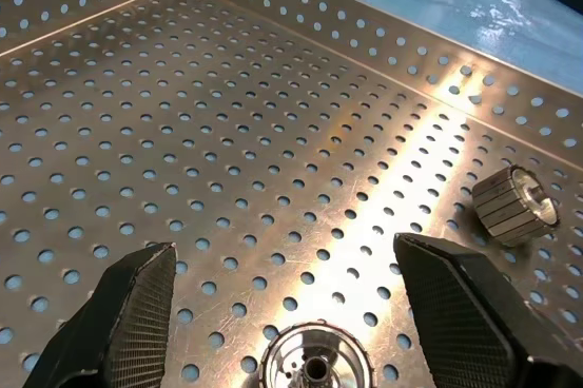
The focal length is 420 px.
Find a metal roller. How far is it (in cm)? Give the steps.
Pixel: (513, 207)
Edge pixels: (495, 173), (531, 237)
Span in the image = √((531 − 495)² + (237 − 173)²) = 73 px
Physical span ≈ 3.8 cm
Depth = focal length × physical span ÷ span in the image = 420 × 3.8 ÷ 73 = 21.9 cm
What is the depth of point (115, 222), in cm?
20.7
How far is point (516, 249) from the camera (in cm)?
23.1
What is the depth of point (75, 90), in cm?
26.2
